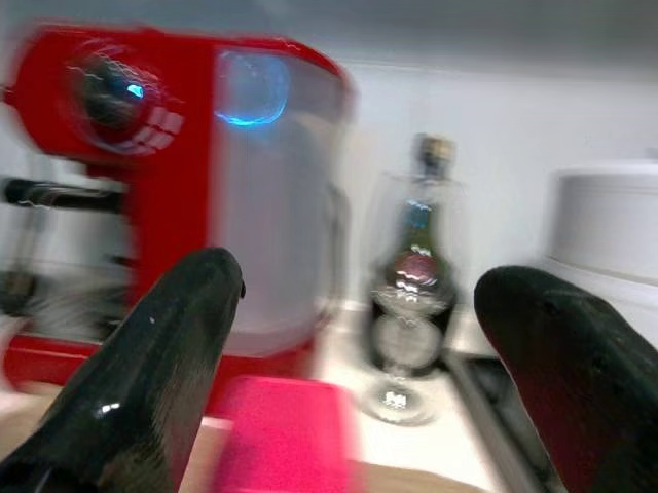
pixel (444,406) vs pixel (516,468) farther: Pixel (444,406)
lens-to-dark bottle at pixel (430,236) distance: 0.390 m
distance camera to pixel (613,179): 0.281 m
pixel (516,468) / pixel (232,399) distance: 0.190 m
closer: pixel (590,298) or pixel (232,399): Pixel (590,298)
